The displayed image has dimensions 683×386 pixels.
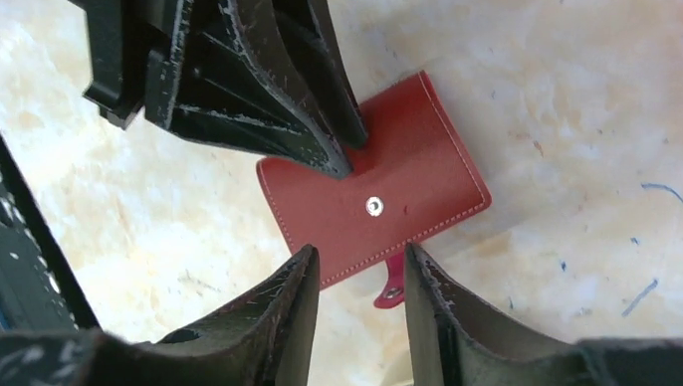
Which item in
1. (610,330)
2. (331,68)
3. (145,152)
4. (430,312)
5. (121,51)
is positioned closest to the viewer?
(430,312)

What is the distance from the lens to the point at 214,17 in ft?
0.433

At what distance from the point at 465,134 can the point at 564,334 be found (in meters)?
0.118

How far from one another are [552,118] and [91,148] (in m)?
0.290

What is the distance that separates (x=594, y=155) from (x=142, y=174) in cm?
27.0

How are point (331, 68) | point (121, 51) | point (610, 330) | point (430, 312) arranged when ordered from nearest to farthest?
point (430, 312)
point (121, 51)
point (331, 68)
point (610, 330)

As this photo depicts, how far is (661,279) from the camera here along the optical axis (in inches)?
7.82

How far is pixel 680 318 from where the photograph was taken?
0.198 metres

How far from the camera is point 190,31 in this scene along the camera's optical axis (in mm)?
131

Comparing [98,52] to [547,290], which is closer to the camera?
[98,52]

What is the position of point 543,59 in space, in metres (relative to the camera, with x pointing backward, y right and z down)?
(-0.202, 0.098, -0.065)

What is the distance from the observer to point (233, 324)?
0.081 meters

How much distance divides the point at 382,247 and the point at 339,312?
7.2 centimetres

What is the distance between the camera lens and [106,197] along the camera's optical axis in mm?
305

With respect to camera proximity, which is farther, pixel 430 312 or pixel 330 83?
pixel 330 83

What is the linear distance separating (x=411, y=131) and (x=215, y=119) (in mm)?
89

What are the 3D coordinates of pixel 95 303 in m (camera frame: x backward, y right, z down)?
(-0.323, -0.178, 0.080)

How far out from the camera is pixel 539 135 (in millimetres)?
208

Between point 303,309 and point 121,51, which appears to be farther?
point 121,51

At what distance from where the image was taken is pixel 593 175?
0.202 m

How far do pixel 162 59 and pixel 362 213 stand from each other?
112 millimetres

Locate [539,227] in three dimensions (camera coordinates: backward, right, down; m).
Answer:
(-0.214, 0.102, 0.018)

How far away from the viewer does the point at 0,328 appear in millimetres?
348
